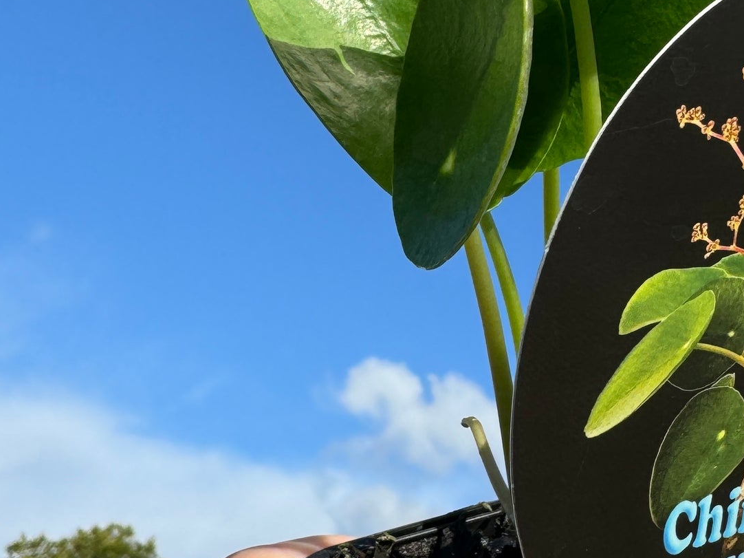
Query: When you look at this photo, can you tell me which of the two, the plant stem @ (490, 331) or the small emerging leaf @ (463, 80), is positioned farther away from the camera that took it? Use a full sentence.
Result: As for the plant stem @ (490, 331) and the small emerging leaf @ (463, 80), the farther away is the plant stem.
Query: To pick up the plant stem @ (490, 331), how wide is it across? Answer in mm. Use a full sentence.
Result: The plant stem @ (490, 331) measures 4 mm across.
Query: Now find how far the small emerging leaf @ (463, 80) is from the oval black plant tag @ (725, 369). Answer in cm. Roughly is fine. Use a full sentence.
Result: From the oval black plant tag @ (725, 369) to the small emerging leaf @ (463, 80) it is 6 cm.
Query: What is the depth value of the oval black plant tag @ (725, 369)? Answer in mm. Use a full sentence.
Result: The estimated depth of the oval black plant tag @ (725, 369) from the camera is 277 mm.
